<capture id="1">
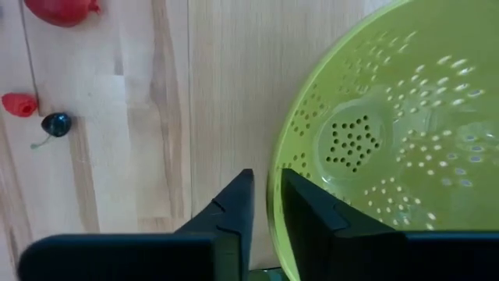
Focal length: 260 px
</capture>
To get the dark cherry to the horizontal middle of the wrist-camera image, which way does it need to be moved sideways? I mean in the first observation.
Right.
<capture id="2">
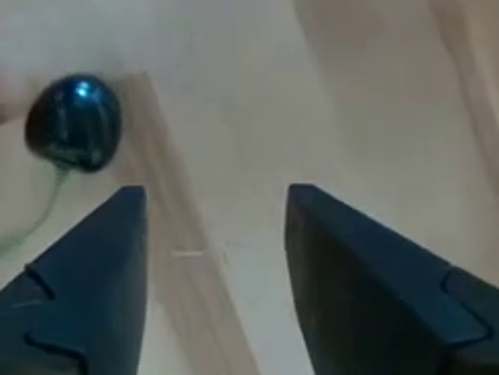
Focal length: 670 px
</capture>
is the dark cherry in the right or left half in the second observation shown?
Left.
